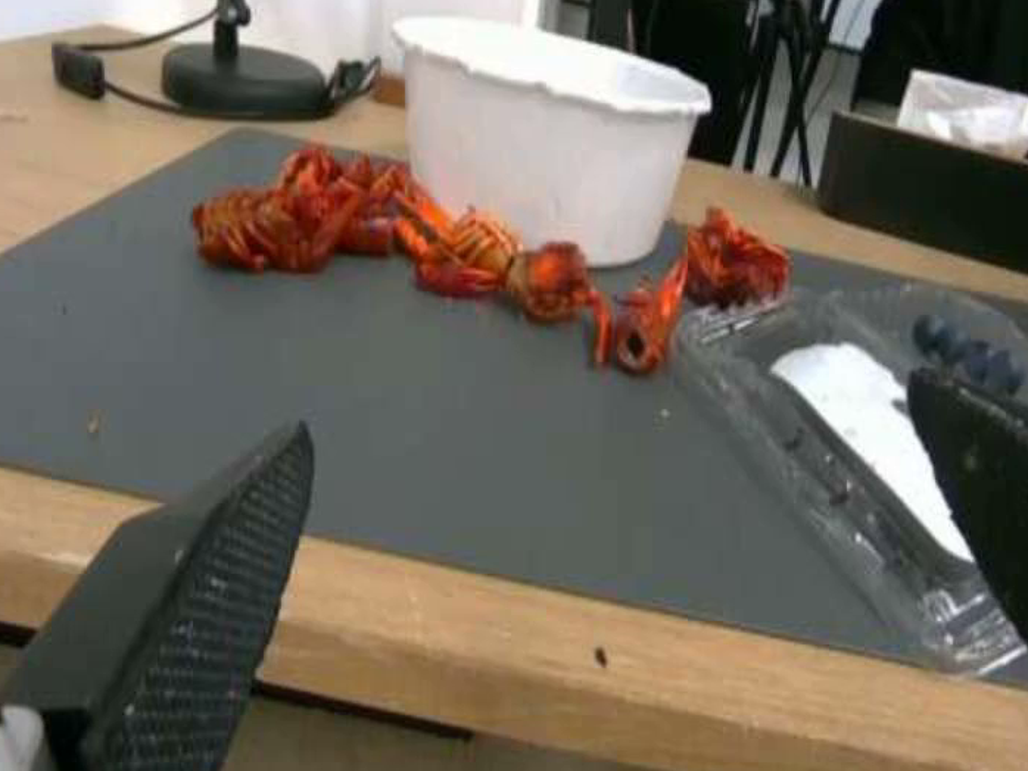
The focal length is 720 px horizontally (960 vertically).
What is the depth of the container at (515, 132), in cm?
47.6
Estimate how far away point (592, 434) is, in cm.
32.4
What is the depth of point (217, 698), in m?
0.086
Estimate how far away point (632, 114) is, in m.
0.433
